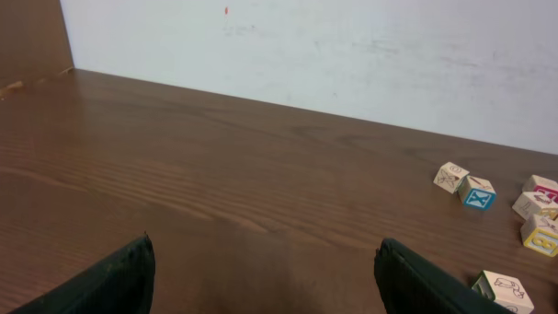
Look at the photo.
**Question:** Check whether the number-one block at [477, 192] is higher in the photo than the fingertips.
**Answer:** yes

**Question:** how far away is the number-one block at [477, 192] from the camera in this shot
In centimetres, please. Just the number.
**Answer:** 38.9

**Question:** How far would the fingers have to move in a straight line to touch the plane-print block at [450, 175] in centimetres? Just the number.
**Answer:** 41.2

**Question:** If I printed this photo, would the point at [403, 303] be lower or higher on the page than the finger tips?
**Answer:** lower

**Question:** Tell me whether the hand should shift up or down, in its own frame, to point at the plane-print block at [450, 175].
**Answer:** down

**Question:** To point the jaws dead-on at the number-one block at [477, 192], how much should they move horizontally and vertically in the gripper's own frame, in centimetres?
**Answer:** right: 27.9, down: 15.1

